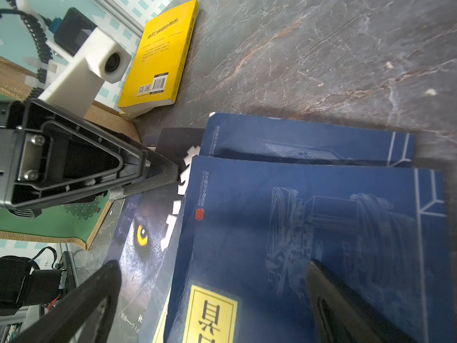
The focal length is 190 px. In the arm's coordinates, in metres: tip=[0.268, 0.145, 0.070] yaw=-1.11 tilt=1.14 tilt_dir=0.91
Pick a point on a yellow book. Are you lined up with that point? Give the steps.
Yellow book: pixel (151, 88)
Where the gripper would land if lowered straight down: (234, 275)
Offset right in the image ≈ -0.178 m
Offset up in the image ≈ 0.279 m
Image right, in the arm's axes = (cos(yaw), sin(yaw)) = (cos(-1.11), sin(-1.11)) = (0.445, -0.896)
Image up, in the arm's axes = (-sin(yaw), cos(yaw)) = (0.896, 0.445)
Move = offset right * image right + offset up * image up = -0.178 * (0.445, -0.896) + 0.279 * (0.896, 0.445) = (0.171, 0.284) m
New position = tip + move = (0.268, 0.145) + (0.171, 0.284) = (0.439, 0.429) m
Length of the move = sqrt(0.171^2 + 0.284^2) = 0.332 m
Lined up (within 0.02 m)? 0.332 >= 0.02, so no
